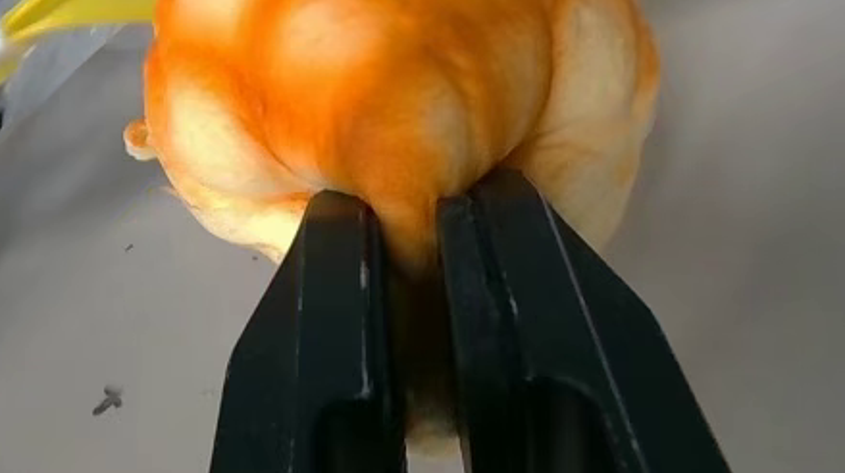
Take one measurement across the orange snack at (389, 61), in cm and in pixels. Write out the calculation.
Physical size: about 6.9 cm
Edges: (148, 52), (660, 72)
Size in pixels = sqrt((660 - 148)^2 + (72 - 52)^2) = 512 px
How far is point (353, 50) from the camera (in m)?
0.077
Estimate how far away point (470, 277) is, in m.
0.069
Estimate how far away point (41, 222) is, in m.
0.228
